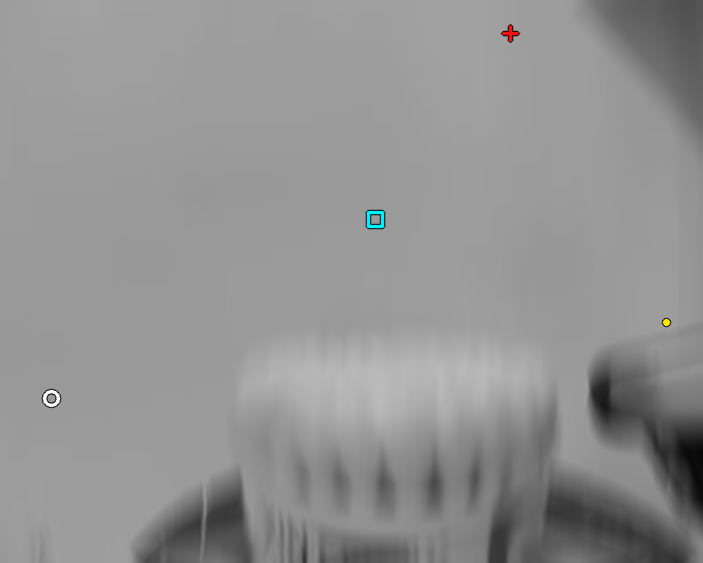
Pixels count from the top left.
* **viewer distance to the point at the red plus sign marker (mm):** 893
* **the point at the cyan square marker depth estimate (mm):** 851
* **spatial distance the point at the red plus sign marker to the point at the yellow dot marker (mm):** 901
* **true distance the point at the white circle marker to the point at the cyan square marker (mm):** 927
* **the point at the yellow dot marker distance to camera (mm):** 868
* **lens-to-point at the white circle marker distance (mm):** 827
